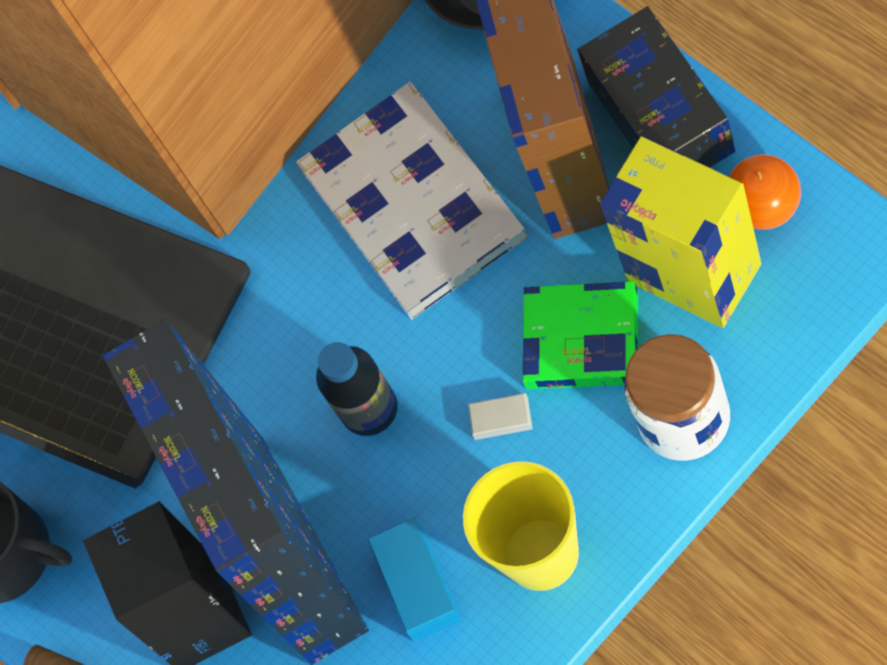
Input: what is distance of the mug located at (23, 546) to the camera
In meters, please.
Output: Roughly 2.22 m from the viewpoint.
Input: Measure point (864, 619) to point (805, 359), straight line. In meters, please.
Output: It comes to 0.70 m.
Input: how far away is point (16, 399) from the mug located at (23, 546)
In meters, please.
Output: About 0.16 m apart.
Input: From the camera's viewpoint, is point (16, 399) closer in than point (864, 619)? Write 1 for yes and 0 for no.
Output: 1
